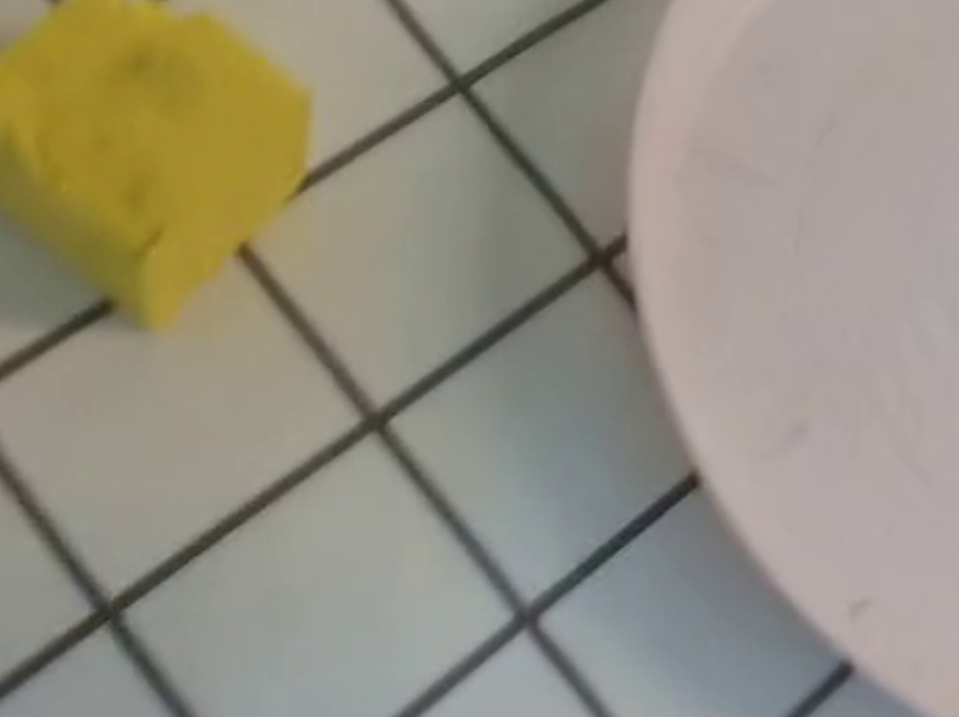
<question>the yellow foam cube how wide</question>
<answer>About 4.6 cm.</answer>
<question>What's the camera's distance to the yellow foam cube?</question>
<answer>About 25.1 cm.</answer>
